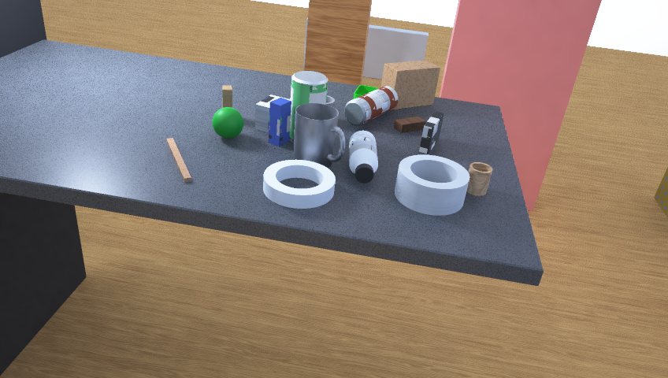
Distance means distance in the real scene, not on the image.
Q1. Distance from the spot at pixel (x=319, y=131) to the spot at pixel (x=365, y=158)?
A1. 88 mm

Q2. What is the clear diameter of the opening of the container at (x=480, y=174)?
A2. 30 mm

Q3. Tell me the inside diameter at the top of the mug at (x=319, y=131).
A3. 70 mm

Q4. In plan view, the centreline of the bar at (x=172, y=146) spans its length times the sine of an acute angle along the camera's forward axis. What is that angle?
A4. 65°

